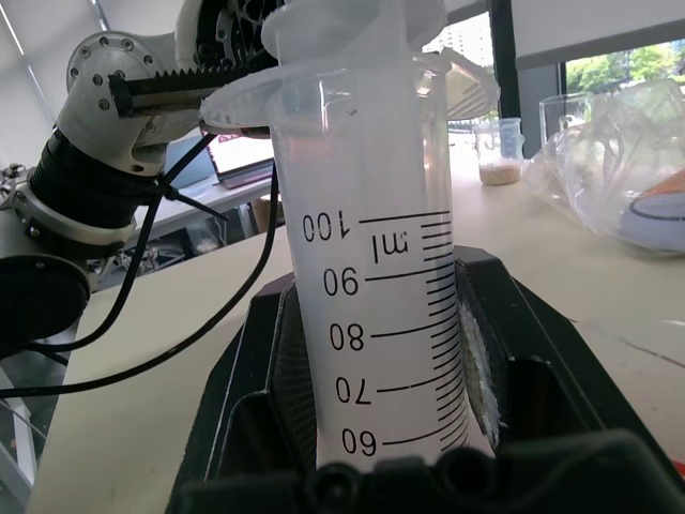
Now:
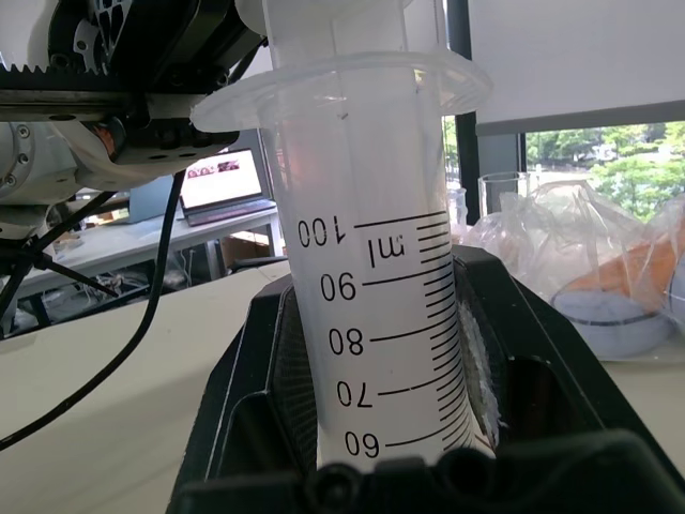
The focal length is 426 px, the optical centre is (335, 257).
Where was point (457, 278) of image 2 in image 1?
on the gripper
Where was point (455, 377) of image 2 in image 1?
on the gripper
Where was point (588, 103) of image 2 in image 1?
[656, 15]
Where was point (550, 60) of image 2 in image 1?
out of view
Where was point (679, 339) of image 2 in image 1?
out of view
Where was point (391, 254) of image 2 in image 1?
moved
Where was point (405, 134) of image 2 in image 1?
moved
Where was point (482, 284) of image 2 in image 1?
on the gripper
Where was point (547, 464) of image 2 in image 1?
on the gripper
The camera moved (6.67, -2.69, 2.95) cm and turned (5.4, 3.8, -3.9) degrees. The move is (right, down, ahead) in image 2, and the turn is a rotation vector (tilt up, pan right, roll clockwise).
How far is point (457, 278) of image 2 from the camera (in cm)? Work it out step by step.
In image 1: it moves with the camera, so can't triangulate
Estimated depth ≈ 8.2 cm
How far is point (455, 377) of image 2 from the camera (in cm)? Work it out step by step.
In image 1: it moves with the camera, so can't triangulate
Estimated depth ≈ 8.2 cm
